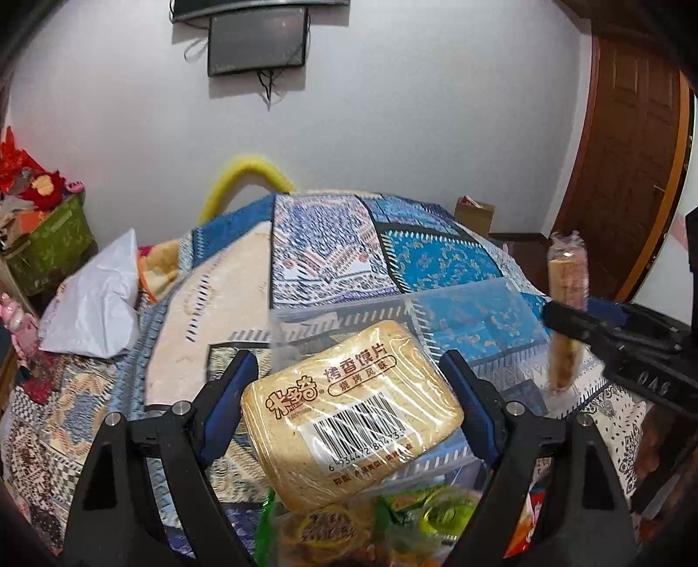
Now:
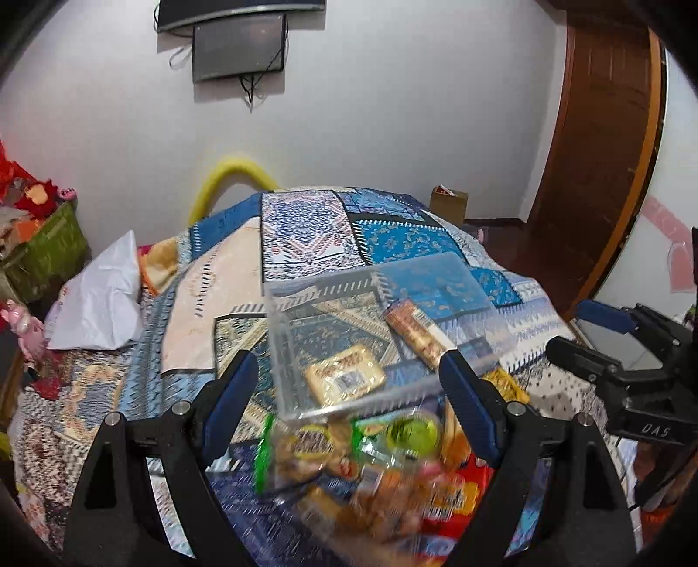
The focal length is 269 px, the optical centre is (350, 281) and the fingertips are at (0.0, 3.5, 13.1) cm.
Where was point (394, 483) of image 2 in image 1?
out of view
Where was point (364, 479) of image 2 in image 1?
out of view
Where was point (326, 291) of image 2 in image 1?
[349, 319]
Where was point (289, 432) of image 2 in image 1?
[298, 516]
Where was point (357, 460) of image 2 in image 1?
[384, 544]
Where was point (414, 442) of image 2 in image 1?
[455, 526]
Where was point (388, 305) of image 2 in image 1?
[425, 340]
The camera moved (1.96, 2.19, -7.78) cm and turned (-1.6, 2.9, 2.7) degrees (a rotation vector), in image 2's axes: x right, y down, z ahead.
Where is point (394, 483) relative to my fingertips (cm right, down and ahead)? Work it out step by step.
In image 1: out of view, so can't triangulate
Depth ≈ 16.6 cm
Right of the camera ≈ 3.5 cm
Down from the camera ≈ 16.0 cm
From the fingertips = (right, down, depth) − fingertips = (3.5, 16.0, 16.6) − (0.0, 3.5, 13.1) = (3.5, 12.5, 3.5) cm
Between the fingers? no
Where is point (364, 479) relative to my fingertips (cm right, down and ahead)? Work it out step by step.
In image 1: out of view, so can't triangulate
Depth ≈ 16.6 cm
Right of the camera ≈ 1.1 cm
Down from the camera ≈ 15.3 cm
From the fingertips = (right, down, depth) − fingertips = (1.1, 15.3, 16.6) − (0.0, 3.5, 13.1) = (1.1, 11.8, 3.5) cm
Between the fingers? no
